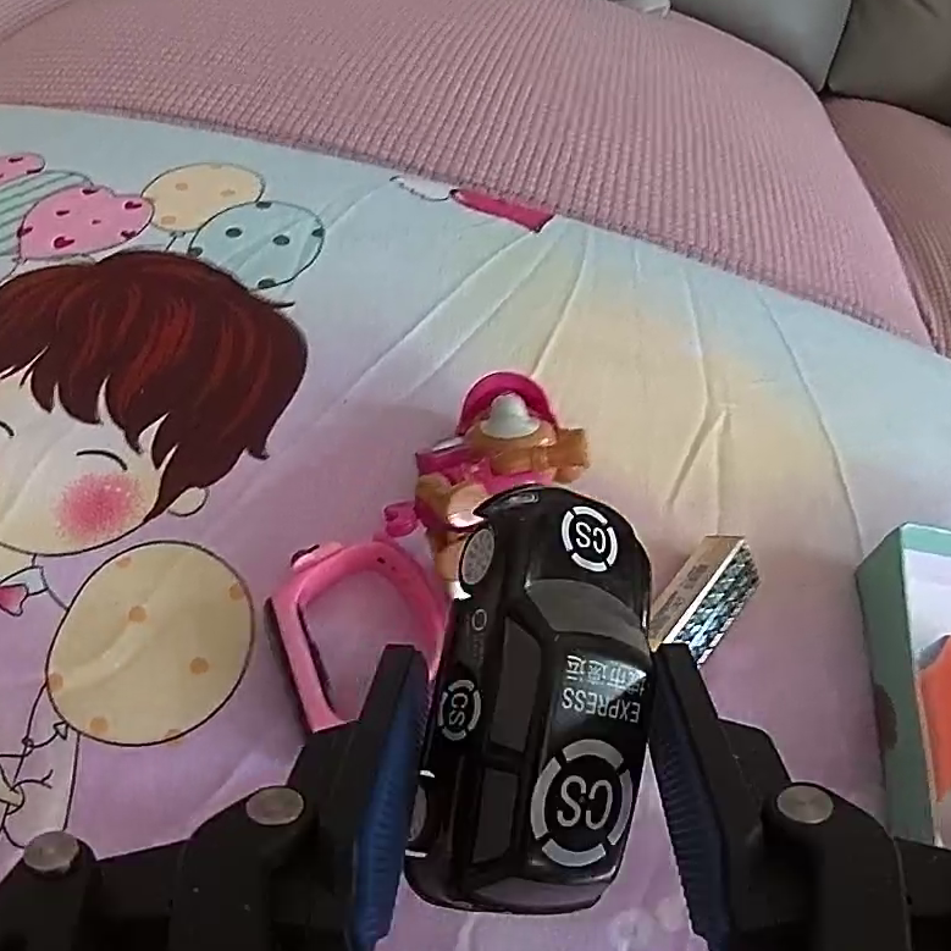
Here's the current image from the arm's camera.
(1) Planning a pinch grasp on the black toy car: how wide is it?
Solution: It's about 1.3in across.
(2) Need to know the nearer one: the pink watch or the black toy car.
Solution: Pretty sure it's the black toy car.
